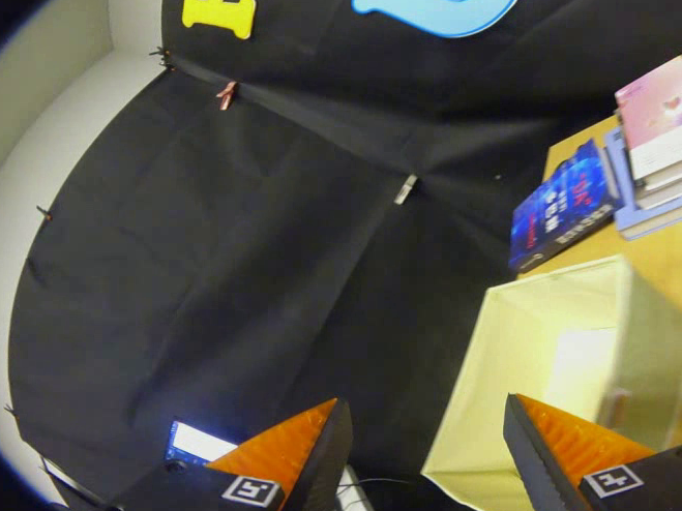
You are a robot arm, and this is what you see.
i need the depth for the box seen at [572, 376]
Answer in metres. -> 0.348 metres
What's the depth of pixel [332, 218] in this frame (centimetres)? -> 101.3 centimetres
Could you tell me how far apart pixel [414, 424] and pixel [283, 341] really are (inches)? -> 17.8 inches
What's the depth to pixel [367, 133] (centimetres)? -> 104.4 centimetres
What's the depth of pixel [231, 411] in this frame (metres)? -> 0.812 metres
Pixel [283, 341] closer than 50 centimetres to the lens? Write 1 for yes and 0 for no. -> 0
